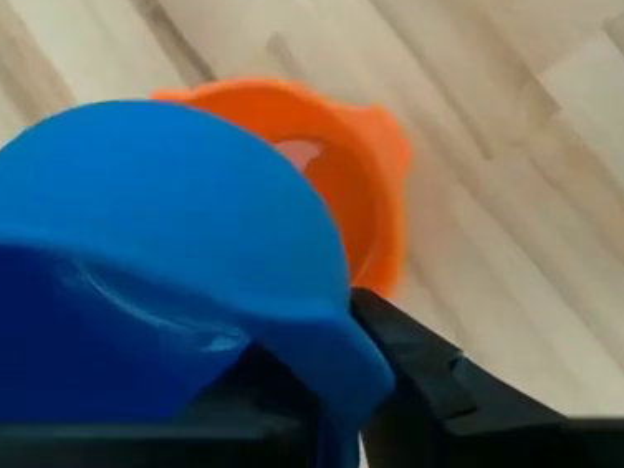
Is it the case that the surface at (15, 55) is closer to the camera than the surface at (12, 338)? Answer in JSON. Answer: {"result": false}
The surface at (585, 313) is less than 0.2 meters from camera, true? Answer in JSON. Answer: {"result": true}
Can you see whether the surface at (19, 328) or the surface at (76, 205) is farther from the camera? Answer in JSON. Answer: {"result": "surface at (19, 328)"}
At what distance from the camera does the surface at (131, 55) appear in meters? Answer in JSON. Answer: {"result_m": 0.204}
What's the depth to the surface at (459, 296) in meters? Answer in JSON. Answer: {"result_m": 0.183}
